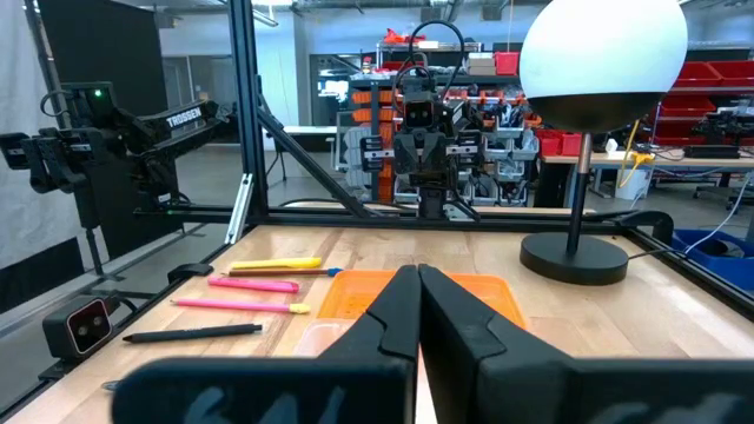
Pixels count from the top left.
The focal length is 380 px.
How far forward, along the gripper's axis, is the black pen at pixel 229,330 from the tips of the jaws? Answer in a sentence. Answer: Along the gripper's pointing direction, the black pen at pixel 229,330 lies ahead of the fingertips by 0.253 meters.
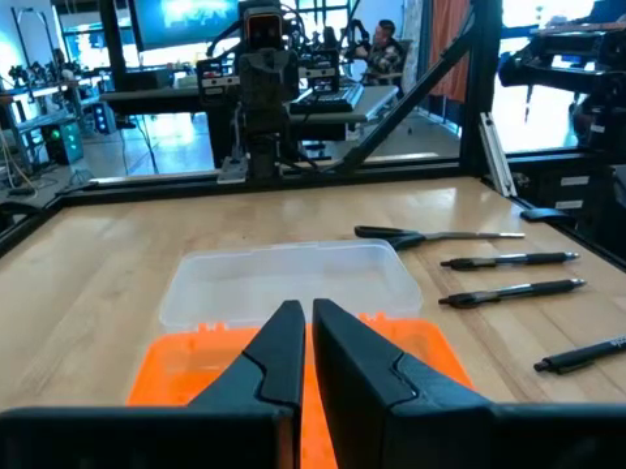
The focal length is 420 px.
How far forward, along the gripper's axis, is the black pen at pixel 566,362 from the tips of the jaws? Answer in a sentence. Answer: Along the gripper's pointing direction, the black pen at pixel 566,362 lies ahead of the fingertips by 0.163 meters.
